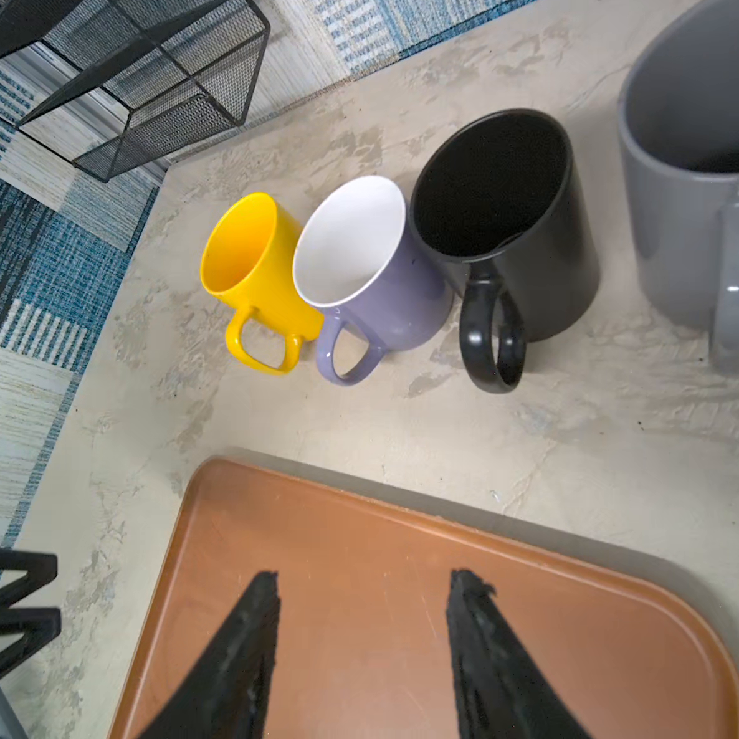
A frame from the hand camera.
1. Seen from the wrist camera, if a straight sideways move brings the gripper against the black mug at <496, 218>, which side of the black mug at <496, 218>, right or left, gets touched?
left
2. If the black mug at <496, 218> must leave the photo by the nearest side, which way does it travel, left or right?
right
